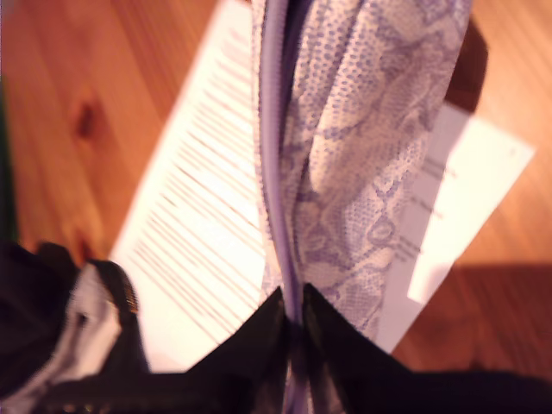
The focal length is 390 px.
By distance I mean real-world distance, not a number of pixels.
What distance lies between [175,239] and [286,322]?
0.637ft

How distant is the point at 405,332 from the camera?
0.704ft

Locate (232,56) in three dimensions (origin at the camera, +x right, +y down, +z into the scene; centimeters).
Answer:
(-3.3, -10.4, 26.2)

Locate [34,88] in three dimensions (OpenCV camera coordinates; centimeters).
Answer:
(-23.0, -11.4, 36.2)

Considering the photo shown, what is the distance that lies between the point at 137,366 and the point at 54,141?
0.210m

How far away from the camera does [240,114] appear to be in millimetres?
261

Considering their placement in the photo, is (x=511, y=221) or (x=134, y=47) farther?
(x=134, y=47)

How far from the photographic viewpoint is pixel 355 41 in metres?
0.106

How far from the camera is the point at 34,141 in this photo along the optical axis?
364 mm

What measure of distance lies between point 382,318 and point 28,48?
39.0 centimetres

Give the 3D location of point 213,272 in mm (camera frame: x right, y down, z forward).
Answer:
(-48, 43, 274)

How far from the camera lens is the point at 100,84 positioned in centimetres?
32.2

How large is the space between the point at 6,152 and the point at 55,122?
7.6cm

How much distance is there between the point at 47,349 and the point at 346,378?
31.8cm

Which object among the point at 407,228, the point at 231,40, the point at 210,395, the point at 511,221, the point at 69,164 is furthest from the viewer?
the point at 69,164

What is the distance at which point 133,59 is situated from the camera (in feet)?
0.997

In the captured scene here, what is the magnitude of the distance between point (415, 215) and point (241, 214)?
0.111 meters

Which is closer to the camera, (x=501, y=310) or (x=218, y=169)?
(x=501, y=310)

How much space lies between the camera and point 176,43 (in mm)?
284

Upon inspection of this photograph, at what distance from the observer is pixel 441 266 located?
0.675 feet

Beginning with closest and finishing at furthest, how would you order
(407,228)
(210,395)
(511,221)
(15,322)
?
(210,395) < (511,221) < (407,228) < (15,322)

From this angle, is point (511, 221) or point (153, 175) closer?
point (511, 221)

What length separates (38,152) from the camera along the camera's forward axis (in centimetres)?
36.1
